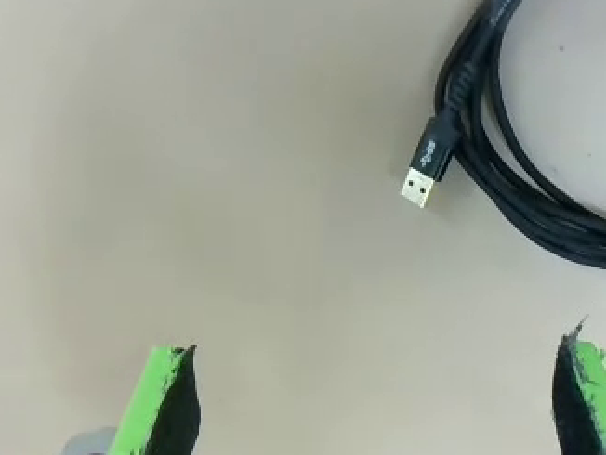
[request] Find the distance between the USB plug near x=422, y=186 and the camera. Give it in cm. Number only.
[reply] 25.4
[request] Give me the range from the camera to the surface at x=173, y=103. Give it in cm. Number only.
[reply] 28.9
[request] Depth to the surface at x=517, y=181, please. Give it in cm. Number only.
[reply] 25.6
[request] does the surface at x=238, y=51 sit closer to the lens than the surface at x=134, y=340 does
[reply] Yes.
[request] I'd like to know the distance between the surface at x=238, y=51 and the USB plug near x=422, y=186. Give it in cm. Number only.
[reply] 9.6
